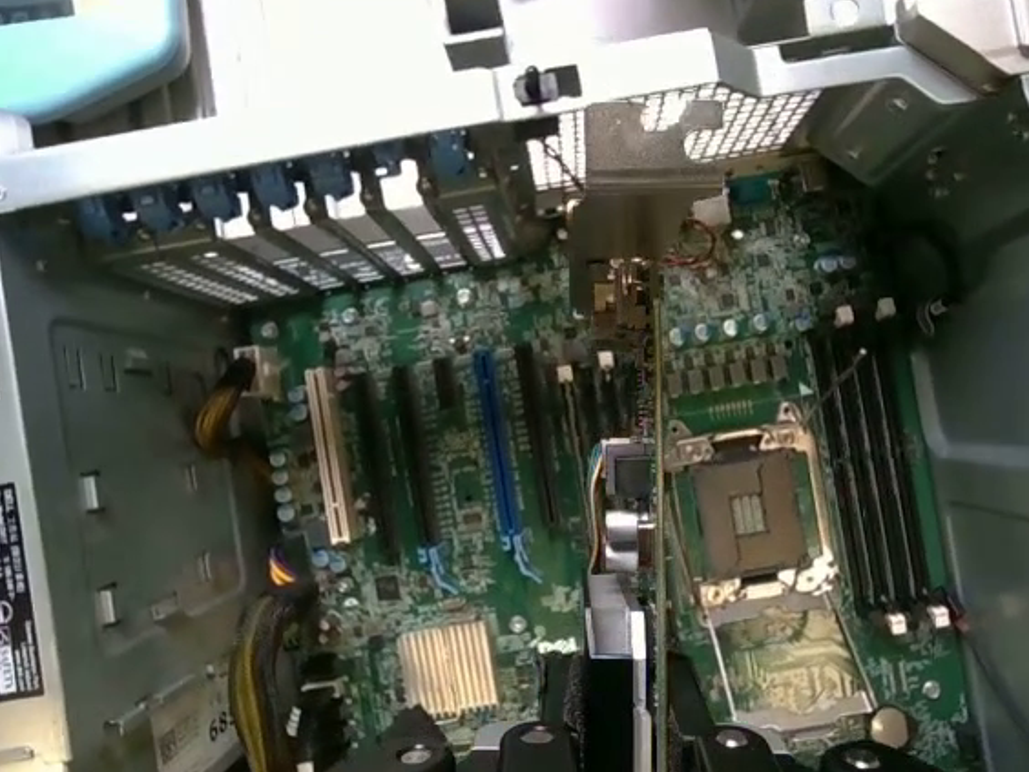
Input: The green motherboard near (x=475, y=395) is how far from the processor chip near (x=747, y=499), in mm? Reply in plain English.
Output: Measured point to point, the processor chip near (x=747, y=499) and the green motherboard near (x=475, y=395) are 144 millimetres apart.
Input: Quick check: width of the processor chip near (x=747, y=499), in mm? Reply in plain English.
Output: Measured across, the processor chip near (x=747, y=499) comes to 49 millimetres.
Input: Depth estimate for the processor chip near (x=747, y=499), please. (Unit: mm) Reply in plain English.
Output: The estimated depth of the processor chip near (x=747, y=499) from the camera is 352 millimetres.
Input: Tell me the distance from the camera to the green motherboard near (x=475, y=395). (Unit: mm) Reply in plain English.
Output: The green motherboard near (x=475, y=395) appears at a camera distance of 359 millimetres.
